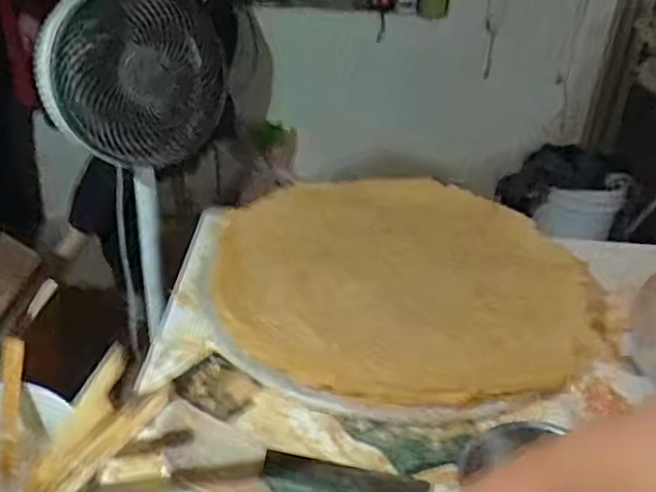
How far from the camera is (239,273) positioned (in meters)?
1.150

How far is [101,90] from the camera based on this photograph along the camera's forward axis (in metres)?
1.076

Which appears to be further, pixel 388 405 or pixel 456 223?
pixel 456 223

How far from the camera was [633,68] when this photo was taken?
7.504 feet

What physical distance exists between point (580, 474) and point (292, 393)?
0.611 meters

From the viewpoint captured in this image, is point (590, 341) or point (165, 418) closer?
point (165, 418)

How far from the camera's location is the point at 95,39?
105.1cm

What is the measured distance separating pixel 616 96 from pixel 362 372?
1.777 meters

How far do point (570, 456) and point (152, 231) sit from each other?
3.727 feet

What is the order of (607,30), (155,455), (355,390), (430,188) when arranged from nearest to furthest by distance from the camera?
1. (155,455)
2. (355,390)
3. (430,188)
4. (607,30)

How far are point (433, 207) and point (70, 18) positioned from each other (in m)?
0.719

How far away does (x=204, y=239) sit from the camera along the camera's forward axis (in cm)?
126.5

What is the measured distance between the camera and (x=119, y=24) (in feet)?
3.580

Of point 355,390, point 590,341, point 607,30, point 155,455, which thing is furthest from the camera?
point 607,30

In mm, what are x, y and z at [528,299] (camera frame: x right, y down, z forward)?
(332, 88, 1150)

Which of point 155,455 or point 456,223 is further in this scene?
point 456,223

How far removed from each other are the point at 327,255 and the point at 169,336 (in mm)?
319

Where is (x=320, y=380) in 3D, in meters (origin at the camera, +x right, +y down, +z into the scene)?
(-0.011, 0.187, 0.960)

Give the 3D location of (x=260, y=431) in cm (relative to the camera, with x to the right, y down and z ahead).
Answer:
(-8.8, 24.0, 89.8)

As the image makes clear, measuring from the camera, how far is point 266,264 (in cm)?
117.5

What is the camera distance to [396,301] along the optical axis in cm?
112.2

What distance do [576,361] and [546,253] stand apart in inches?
11.22

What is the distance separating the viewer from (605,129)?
7.858 ft
